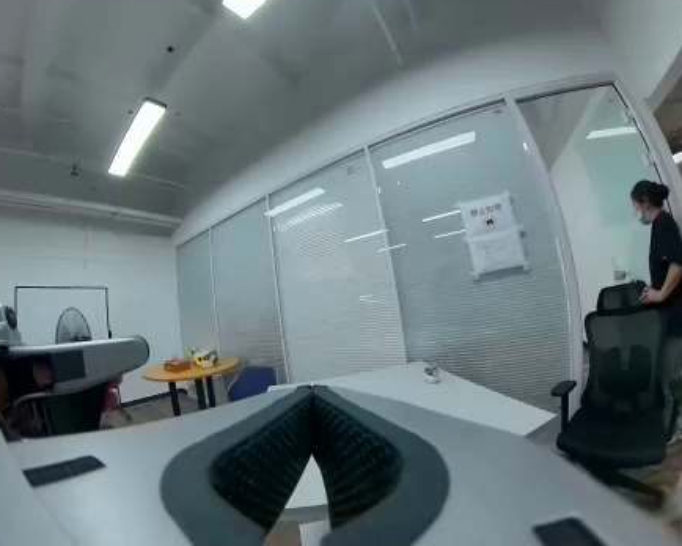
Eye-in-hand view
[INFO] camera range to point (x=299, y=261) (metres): 2.1
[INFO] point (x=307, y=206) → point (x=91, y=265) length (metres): 3.4
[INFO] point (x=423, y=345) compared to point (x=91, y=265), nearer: point (x=423, y=345)
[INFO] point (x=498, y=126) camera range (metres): 1.3
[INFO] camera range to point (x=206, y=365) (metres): 2.0
